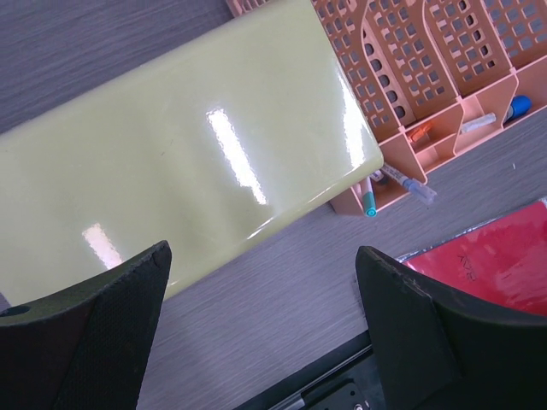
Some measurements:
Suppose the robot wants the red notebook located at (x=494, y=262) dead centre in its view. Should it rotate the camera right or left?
right
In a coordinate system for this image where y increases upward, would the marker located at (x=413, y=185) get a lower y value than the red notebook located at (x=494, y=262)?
no
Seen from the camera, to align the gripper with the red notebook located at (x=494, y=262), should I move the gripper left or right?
right
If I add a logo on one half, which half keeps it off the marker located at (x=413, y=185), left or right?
left
